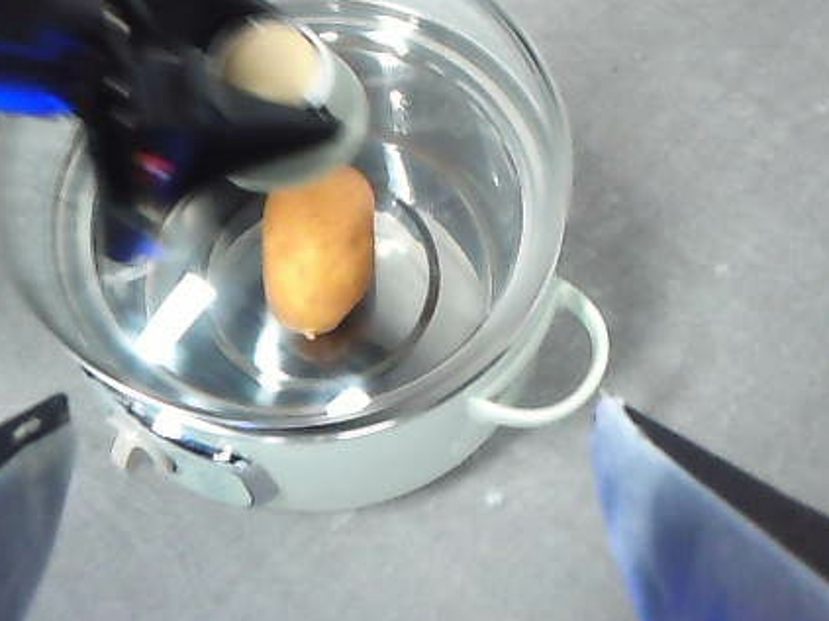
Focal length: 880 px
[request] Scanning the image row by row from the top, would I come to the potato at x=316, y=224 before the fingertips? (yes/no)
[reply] Yes.
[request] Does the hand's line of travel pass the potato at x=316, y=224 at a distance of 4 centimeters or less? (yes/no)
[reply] no
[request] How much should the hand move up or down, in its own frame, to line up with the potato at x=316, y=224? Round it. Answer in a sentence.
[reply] Go 7 centimeters down.
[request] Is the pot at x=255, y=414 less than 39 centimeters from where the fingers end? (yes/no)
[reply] yes
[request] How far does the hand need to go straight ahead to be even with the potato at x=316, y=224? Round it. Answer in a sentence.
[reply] I'd say 29 centimeters.
